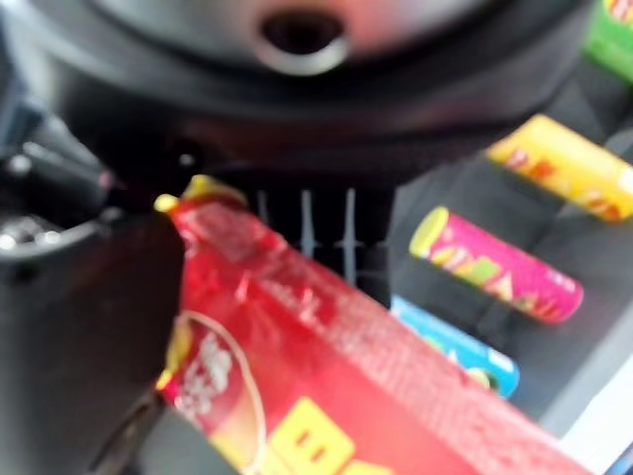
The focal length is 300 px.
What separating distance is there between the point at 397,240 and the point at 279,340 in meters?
0.423

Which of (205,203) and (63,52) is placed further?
(205,203)

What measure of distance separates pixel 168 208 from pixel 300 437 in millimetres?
68

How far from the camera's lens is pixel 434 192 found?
0.452 m

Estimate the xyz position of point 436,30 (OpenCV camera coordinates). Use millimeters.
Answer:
(18, -32, 44)

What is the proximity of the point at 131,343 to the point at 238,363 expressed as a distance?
24 mm

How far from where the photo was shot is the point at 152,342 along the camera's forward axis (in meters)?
0.069

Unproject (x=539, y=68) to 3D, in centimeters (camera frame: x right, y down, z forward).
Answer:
(3.6, -2.9, 4.8)

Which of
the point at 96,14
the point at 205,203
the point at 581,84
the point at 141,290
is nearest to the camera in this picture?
the point at 96,14

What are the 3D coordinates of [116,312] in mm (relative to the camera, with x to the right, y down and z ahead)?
(-40, 13, 59)

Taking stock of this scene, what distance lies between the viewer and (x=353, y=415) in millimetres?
69

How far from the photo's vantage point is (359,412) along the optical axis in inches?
2.72

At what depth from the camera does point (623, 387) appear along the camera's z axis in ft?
0.870

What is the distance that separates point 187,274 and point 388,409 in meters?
0.061

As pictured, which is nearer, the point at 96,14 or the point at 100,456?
the point at 96,14

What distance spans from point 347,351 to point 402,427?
2.0 cm

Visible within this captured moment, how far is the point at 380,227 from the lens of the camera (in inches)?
4.48

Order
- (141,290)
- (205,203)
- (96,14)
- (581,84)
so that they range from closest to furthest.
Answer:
(96,14), (141,290), (205,203), (581,84)

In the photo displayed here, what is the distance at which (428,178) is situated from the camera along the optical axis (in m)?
0.449

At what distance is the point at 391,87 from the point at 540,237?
1.642 ft

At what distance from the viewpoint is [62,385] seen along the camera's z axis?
0.178 ft

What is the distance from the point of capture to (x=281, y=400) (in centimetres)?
7.1

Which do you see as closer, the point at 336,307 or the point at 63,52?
the point at 63,52
